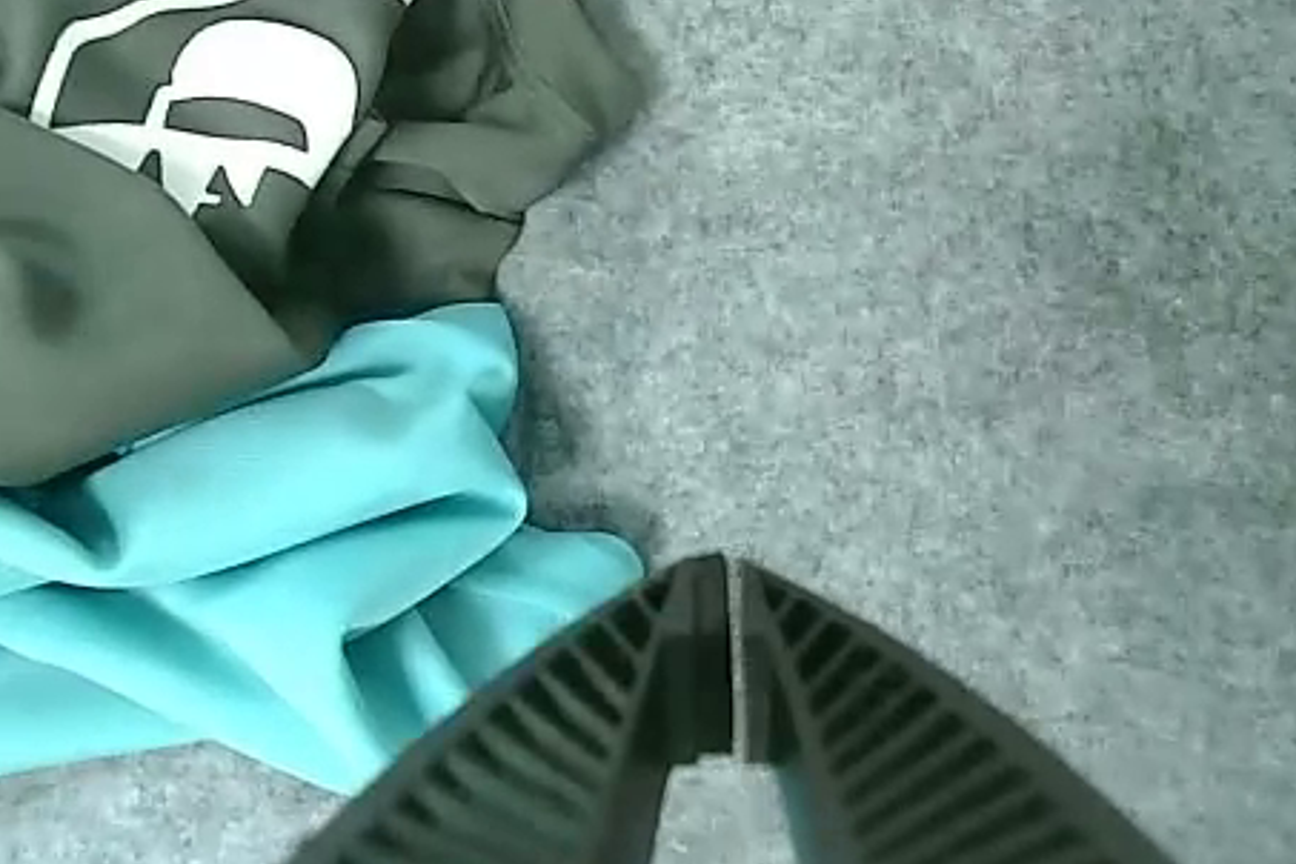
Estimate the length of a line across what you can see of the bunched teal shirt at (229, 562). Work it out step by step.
Actual size ~ 7.2 cm
Edges: (188, 429), (296, 773)
Apparent size = sqrt((296 - 188)**2 + (773 - 429)**2) = 361 px
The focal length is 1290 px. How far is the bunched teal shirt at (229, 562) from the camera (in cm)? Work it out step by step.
Depth = focal length * actual size / apparent size = 1290 * 7.2 / 361 = 25.7 cm
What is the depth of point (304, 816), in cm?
29.3
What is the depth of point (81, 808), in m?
0.299
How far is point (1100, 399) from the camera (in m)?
0.281
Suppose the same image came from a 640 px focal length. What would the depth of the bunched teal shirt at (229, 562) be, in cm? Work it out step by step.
Depth = focal length * actual size / apparent size = 640 * 7.2 / 361 = 12.8 cm
